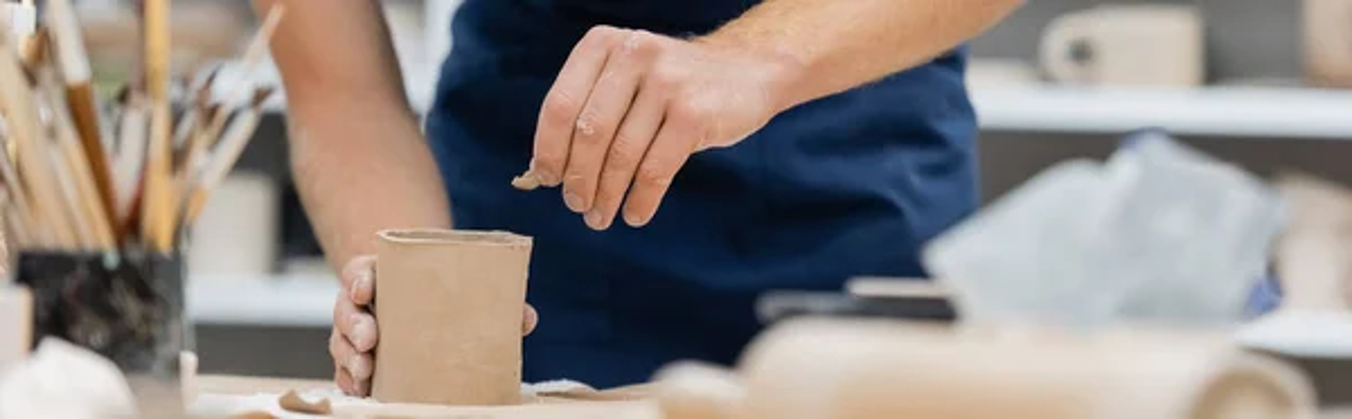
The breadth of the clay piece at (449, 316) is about 0.10 meters.
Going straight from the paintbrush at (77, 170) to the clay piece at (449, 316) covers 0.34 meters.
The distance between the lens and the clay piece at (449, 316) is 2.12 meters.
